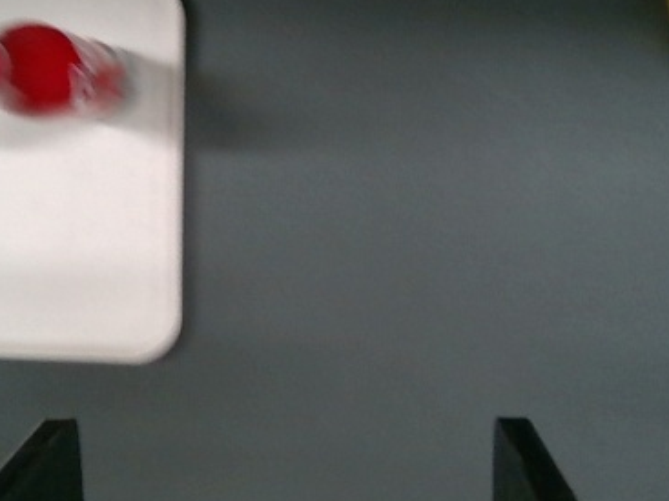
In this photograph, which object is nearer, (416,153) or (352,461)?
(416,153)

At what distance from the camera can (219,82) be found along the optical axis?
0.47 metres

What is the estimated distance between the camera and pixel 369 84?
47.0 cm

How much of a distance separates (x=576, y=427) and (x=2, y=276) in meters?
0.42

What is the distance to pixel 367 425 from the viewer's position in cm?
51.0

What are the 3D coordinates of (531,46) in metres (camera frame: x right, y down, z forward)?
(0.133, -0.139, 0.467)

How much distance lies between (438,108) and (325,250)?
0.12m

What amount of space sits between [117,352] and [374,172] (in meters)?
0.22

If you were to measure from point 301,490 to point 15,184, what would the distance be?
11.62 inches

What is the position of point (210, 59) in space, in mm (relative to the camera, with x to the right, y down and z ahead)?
(-84, -130, 465)

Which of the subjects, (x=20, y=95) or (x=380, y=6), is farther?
(x=380, y=6)

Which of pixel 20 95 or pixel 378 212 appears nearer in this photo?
pixel 20 95

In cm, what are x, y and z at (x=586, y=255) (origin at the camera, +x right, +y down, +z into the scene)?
(17.5, 0.3, 49.2)

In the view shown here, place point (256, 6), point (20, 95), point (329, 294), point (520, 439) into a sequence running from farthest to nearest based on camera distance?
point (329, 294), point (256, 6), point (20, 95), point (520, 439)

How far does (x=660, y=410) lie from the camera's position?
1.680 feet

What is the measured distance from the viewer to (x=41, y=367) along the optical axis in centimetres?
50.0

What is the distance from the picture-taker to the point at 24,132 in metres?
0.47

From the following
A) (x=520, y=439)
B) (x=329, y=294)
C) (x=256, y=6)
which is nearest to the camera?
(x=520, y=439)

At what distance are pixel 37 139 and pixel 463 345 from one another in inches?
12.90

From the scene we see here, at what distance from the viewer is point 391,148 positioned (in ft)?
1.57

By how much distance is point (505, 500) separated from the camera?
0.424 ft

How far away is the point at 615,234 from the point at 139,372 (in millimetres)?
346

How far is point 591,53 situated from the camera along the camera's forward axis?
469 mm
